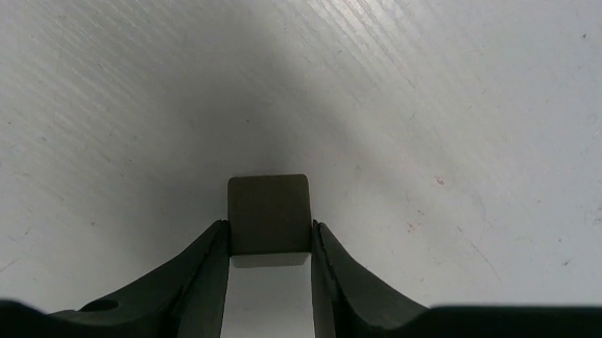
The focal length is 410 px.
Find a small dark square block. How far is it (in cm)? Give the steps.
Position in the image: (268, 207)
Edge pixels: (227, 216), (310, 213)
Apparent size = sqrt((310 - 227)^2 + (216 - 213)^2) = 83 px
Actual size: about 2.9 cm
Depth = focal length * actual size / apparent size = 410 * 2.9 / 83 = 14.3 cm
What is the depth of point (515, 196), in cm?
16.3
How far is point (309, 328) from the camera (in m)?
0.182
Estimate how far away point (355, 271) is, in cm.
9.7
